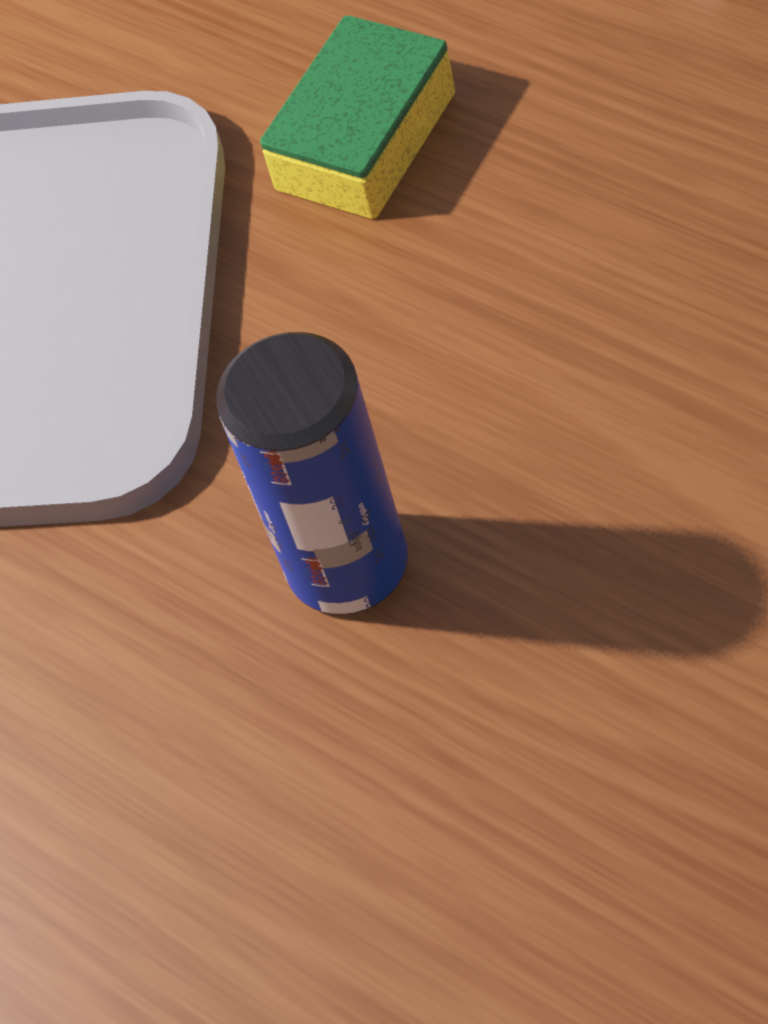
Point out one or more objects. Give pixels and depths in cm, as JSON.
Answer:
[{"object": "sponge", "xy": [359, 116], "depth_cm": 89.9}]

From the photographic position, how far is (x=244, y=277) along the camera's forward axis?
906 millimetres

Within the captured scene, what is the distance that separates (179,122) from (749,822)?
461 mm

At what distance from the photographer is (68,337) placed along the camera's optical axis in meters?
0.900

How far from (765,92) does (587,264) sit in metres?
0.130

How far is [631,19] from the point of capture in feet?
3.127

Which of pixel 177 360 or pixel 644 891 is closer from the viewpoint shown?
pixel 644 891

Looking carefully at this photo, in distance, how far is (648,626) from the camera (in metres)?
0.776

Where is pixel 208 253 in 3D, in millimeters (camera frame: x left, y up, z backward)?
(83, 122, -898)

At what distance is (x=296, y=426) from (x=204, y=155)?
0.301 meters

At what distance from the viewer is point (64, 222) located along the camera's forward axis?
0.938 metres

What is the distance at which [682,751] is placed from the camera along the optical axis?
74.5cm

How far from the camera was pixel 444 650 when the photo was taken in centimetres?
78.5

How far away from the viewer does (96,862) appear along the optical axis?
0.760m

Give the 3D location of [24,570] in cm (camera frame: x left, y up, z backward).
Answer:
(15.8, -2.6, -83.8)

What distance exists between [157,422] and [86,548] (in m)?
0.068

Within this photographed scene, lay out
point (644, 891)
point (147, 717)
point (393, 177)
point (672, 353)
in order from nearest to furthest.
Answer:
point (644, 891) → point (147, 717) → point (672, 353) → point (393, 177)

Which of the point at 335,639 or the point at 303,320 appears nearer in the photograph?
the point at 335,639
